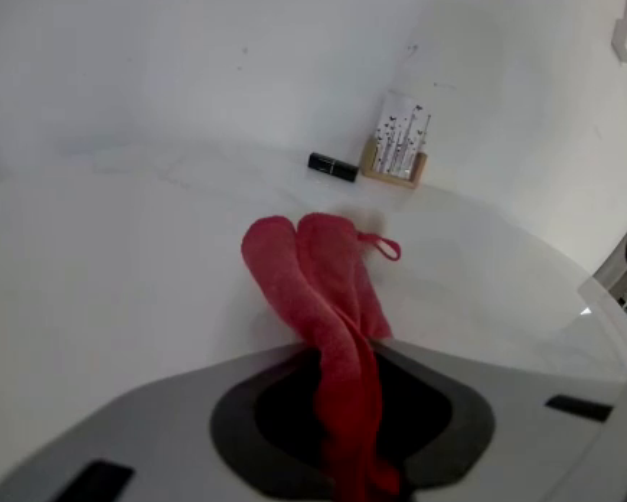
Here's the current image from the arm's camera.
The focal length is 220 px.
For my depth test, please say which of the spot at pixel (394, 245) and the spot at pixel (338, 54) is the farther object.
That's the spot at pixel (338, 54).
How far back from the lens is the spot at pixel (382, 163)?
Its depth is about 32 centimetres.
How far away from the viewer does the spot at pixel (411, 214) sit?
The spot at pixel (411, 214) sits about 27 centimetres away.
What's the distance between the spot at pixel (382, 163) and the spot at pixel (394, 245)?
Roughly 18 centimetres in a straight line.
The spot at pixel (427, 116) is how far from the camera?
About 28 centimetres from the camera.
